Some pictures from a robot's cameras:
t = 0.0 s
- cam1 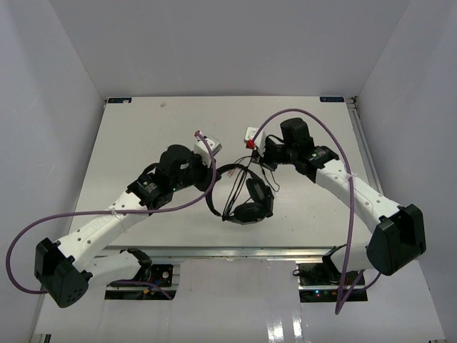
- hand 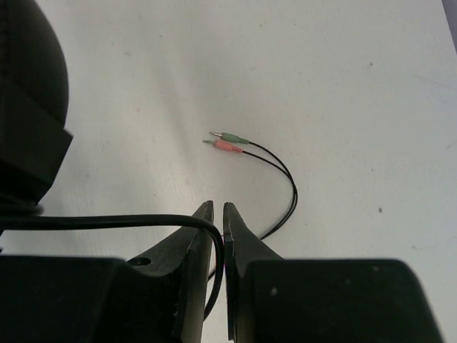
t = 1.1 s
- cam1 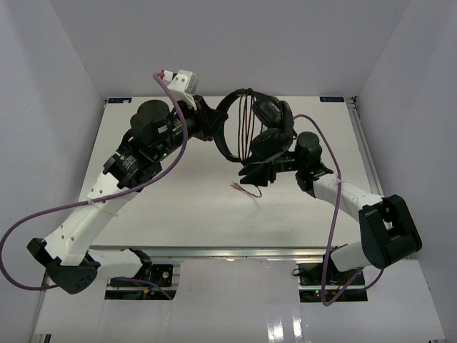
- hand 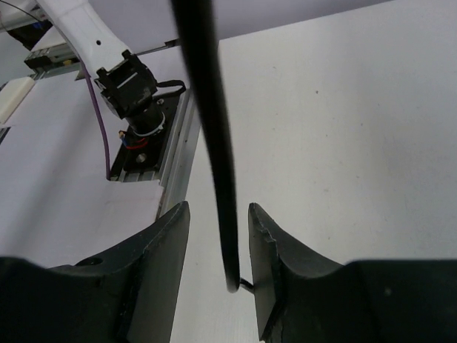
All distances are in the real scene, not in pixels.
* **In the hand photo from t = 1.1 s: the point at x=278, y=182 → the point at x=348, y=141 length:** 12 cm.
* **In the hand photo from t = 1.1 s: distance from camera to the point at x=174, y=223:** 11 cm.
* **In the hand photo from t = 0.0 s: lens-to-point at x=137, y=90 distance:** 33 cm.
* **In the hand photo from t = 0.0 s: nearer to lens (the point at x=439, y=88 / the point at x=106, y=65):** The point at x=106, y=65.
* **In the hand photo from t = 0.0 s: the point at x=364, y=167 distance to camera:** 39 cm.
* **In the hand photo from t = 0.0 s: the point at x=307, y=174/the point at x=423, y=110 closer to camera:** The point at x=307, y=174.
